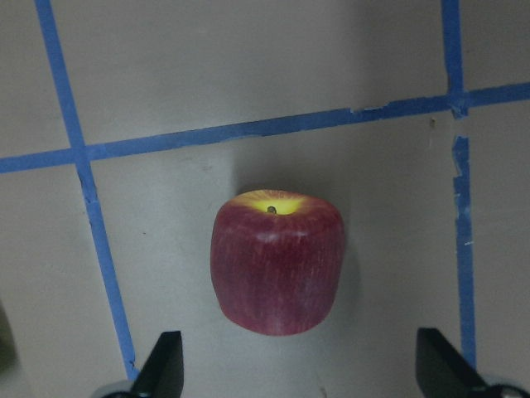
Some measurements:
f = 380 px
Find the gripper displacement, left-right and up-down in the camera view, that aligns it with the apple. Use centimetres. left by 0.8; up by 2.9
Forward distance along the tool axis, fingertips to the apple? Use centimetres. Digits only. 2.6
